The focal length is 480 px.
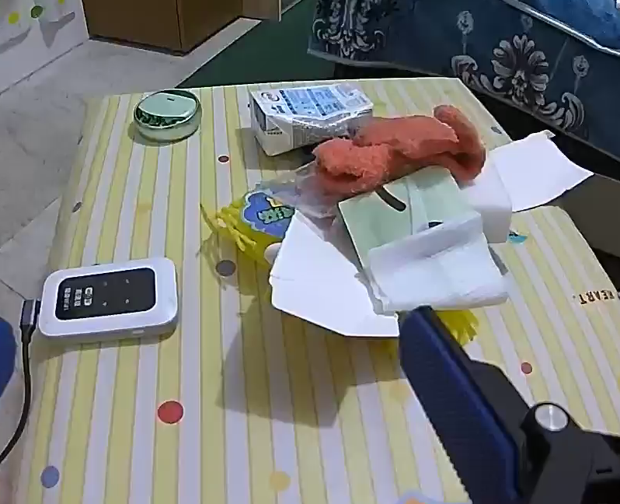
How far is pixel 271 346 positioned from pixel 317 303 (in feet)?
0.232

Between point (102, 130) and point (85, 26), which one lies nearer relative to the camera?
point (102, 130)

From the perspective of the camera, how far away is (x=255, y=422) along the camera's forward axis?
0.272 metres

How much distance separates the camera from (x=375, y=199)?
0.299 metres

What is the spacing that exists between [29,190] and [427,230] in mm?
1017

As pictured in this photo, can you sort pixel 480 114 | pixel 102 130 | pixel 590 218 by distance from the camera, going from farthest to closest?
pixel 590 218 → pixel 480 114 → pixel 102 130

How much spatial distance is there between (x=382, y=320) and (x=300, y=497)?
10.9cm

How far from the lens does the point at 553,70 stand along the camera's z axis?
1.976 feet

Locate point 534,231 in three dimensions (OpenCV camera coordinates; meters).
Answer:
(0.205, -0.012, 0.401)

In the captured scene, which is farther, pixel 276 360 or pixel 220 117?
pixel 220 117

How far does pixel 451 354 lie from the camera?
0.099 meters

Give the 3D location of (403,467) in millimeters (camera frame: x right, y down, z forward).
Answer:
(60, 127, 260)

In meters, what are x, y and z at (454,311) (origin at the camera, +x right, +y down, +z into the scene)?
(0.091, 0.038, 0.292)

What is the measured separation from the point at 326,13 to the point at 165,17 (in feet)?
2.976

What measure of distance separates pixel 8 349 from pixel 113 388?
0.634 feet

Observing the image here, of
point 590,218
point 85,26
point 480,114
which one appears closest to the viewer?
point 480,114

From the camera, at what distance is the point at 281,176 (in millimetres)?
422

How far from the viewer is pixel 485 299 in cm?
27.7

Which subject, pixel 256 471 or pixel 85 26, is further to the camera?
pixel 85 26

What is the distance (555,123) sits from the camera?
2.162ft

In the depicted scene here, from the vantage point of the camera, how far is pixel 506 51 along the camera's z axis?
2.011 ft

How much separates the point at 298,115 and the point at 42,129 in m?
1.051

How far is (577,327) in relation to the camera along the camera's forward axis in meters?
0.333
